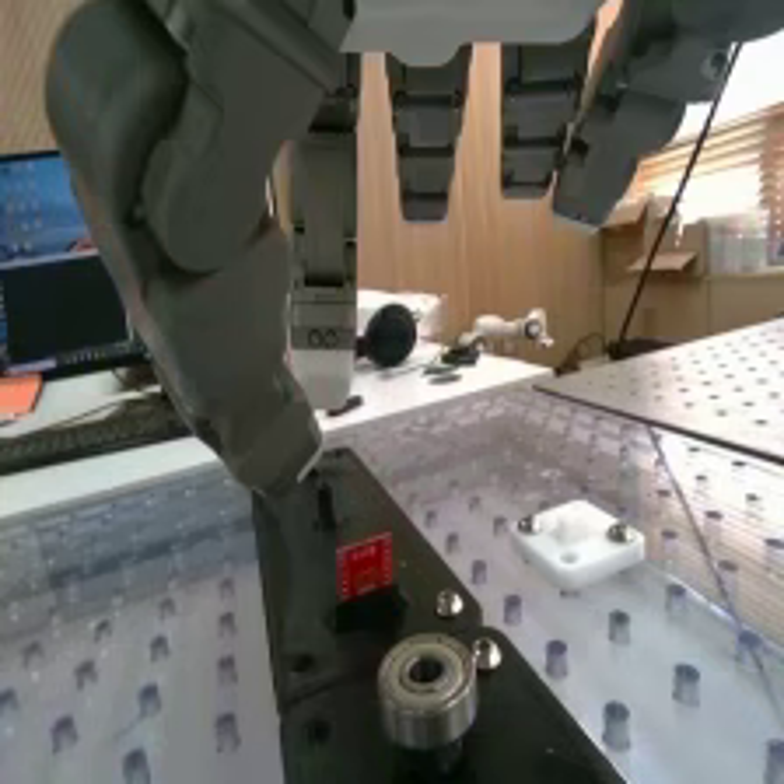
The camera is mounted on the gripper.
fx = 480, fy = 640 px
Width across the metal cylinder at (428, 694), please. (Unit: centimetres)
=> About 2.2 centimetres.
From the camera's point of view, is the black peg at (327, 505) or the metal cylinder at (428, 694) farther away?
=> Looks like the black peg.
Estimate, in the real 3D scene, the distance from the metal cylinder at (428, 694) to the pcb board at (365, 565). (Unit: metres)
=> Straight line: 0.058 metres.
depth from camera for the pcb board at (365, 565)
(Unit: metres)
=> Estimated at 0.163 metres.
